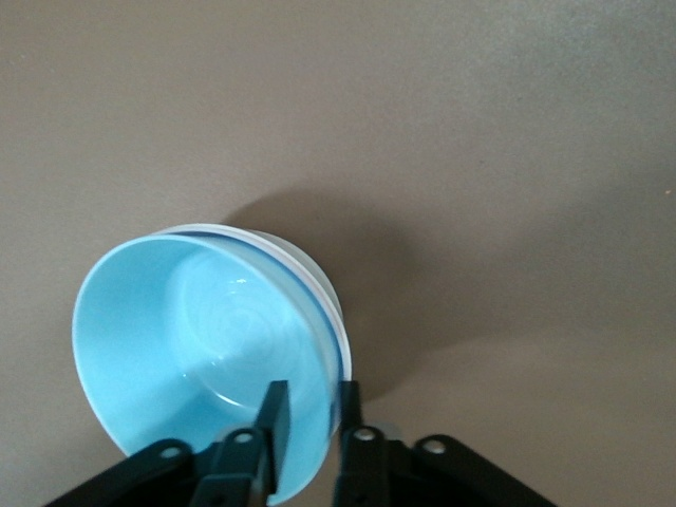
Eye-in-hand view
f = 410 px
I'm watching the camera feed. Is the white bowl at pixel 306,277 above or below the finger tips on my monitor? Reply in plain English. In the shot, the white bowl at pixel 306,277 is above the finger tips.
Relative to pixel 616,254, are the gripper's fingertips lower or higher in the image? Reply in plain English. In the image, the gripper's fingertips appear lower than pixel 616,254.
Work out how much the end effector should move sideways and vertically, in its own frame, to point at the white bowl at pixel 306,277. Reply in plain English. You'd move 0.1 inches left and 2.0 inches up.
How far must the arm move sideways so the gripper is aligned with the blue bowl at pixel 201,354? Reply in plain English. 2.4 inches left or so.
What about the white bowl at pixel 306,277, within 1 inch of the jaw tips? No
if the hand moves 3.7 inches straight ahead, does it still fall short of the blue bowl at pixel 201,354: No
